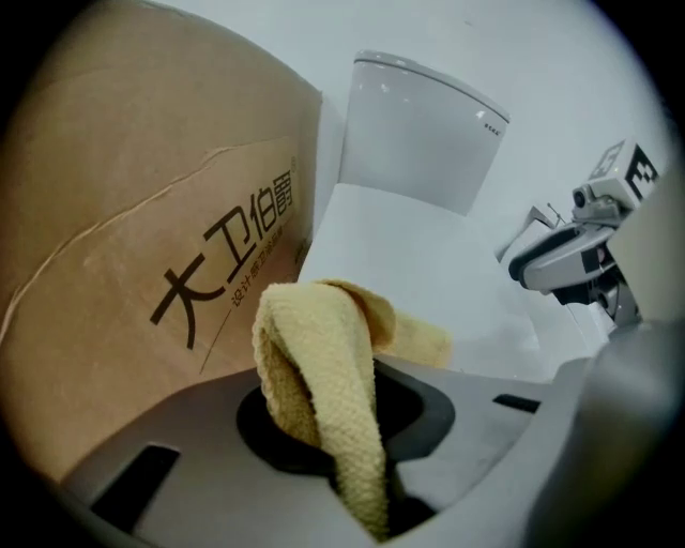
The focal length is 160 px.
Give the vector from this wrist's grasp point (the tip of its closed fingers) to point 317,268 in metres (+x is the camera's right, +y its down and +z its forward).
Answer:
(-0.036, -0.060, 0.069)

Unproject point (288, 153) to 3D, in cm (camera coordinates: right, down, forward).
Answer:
(-10.8, -24.2, 27.1)

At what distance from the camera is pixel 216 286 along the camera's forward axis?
0.161m

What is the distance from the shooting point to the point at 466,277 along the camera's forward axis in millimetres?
215

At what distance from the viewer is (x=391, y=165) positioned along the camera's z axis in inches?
12.37

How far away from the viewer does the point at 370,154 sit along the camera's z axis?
30.3 cm

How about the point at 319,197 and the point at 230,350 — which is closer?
the point at 230,350

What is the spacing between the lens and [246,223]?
0.202 meters

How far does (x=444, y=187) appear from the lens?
329mm

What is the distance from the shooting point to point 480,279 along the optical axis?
219 millimetres

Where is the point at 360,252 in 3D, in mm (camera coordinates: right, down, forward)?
(23, -29, 207)

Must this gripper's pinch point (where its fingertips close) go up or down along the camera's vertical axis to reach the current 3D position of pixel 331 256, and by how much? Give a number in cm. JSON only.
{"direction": "up", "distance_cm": 7.5}

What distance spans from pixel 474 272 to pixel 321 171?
1.762ft

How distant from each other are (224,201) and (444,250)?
1.051ft

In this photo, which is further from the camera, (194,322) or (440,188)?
(440,188)

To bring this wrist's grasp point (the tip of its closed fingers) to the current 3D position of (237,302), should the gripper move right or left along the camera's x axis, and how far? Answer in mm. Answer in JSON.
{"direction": "left", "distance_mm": 158}

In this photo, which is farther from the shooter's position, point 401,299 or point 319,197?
point 319,197

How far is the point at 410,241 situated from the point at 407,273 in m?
0.069

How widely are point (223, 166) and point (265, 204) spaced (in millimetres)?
113

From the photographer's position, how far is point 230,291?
0.620 feet

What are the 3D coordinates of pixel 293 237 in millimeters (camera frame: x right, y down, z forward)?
(-126, -96, 404)

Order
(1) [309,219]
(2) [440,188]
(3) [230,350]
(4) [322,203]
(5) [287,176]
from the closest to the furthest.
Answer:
(3) [230,350]
(5) [287,176]
(2) [440,188]
(1) [309,219]
(4) [322,203]

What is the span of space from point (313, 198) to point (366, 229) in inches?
14.63

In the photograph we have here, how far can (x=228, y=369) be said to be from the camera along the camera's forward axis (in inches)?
7.19

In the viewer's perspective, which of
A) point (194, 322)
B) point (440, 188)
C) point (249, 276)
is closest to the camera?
point (194, 322)

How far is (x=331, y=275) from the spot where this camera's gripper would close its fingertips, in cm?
8.5

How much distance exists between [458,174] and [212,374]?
0.585 m
